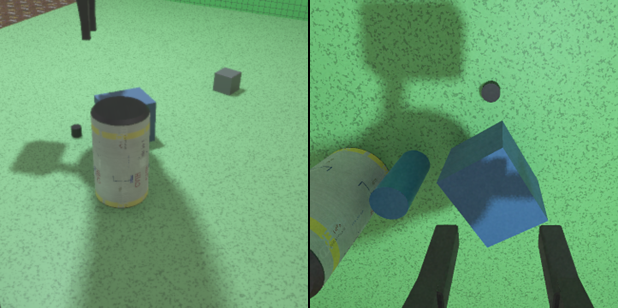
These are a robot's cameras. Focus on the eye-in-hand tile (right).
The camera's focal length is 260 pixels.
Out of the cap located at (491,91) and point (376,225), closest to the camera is the cap located at (491,91).
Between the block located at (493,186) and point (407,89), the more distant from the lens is point (407,89).
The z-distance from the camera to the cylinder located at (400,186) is 213 mm.
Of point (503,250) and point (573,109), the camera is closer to point (573,109).
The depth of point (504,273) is 326 mm.
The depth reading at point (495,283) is 335 mm.
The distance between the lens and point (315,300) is 382 mm.
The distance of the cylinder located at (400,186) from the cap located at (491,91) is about 105 mm.
